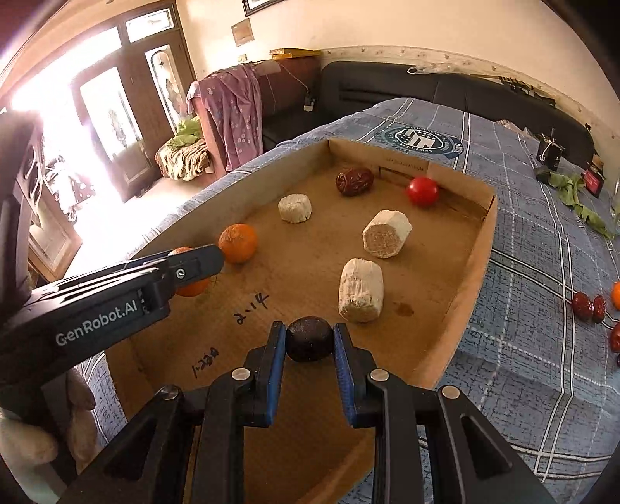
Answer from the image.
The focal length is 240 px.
Question: Which is closest to the camera between the spot at (181,348) and the spot at (147,310)?
Answer: The spot at (147,310)

Question: What depth does the camera see the spot at (334,262) at? Roughly is fine. Don't use digits.
Answer: Seven inches

Question: how far away is the spot at (390,354) from the camera in this shot
Roughly is fine. Don't use digits.
Answer: Five inches

